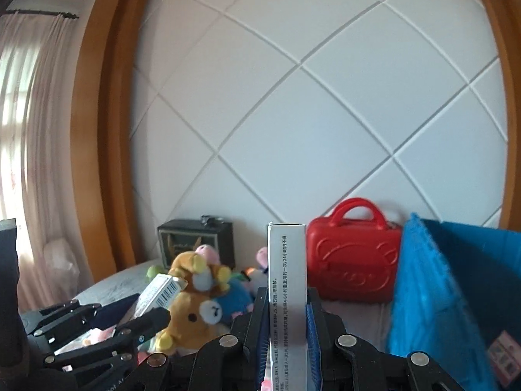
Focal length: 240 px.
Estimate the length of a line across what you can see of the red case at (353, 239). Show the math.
Real size ~ 29.7 cm
Opposite edges: (349, 300), (357, 197)
Apparent size = sqrt((357 - 349)**2 + (300 - 197)**2) = 103 px
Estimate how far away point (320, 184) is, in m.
0.747
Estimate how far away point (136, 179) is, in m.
0.896
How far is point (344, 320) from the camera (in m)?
0.595
